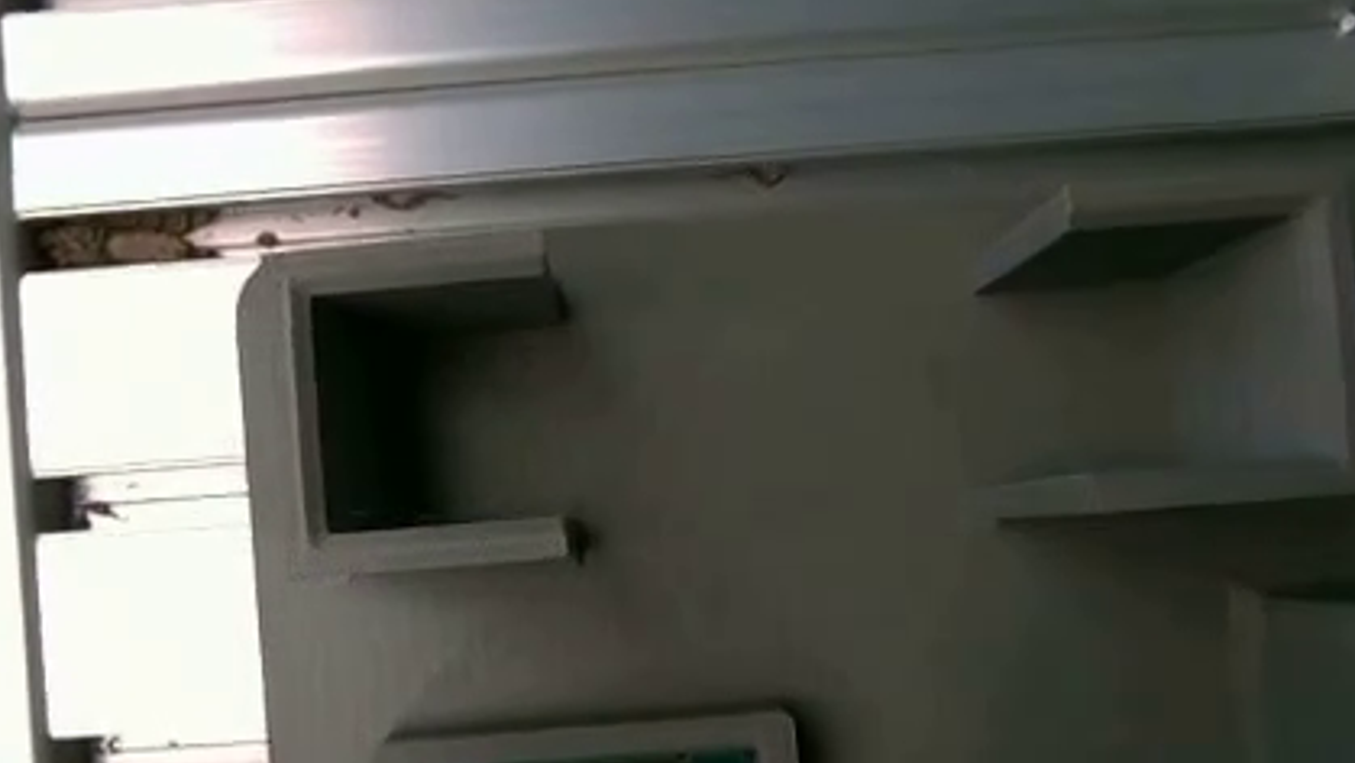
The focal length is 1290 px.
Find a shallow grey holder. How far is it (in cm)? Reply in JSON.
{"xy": [1165, 337], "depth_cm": 18.4}
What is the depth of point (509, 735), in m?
0.175
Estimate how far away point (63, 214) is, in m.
0.196
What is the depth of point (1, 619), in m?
0.194
